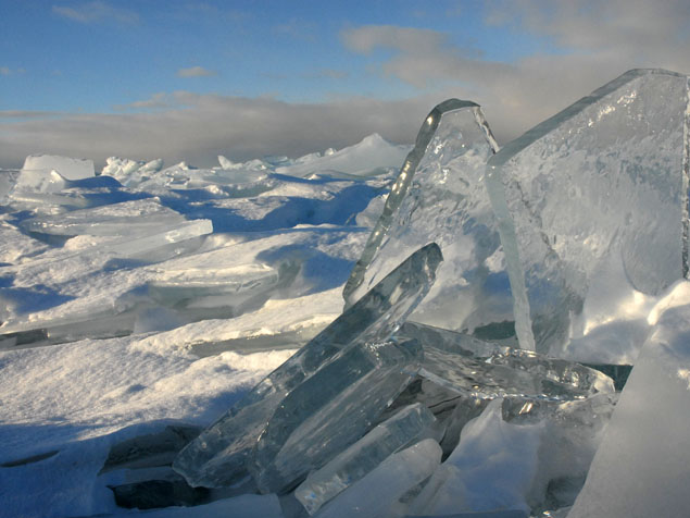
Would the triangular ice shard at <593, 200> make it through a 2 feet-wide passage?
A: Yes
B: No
A
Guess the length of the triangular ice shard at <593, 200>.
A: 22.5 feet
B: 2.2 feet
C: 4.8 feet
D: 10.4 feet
B
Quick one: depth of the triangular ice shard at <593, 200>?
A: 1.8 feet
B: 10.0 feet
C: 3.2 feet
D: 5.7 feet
D
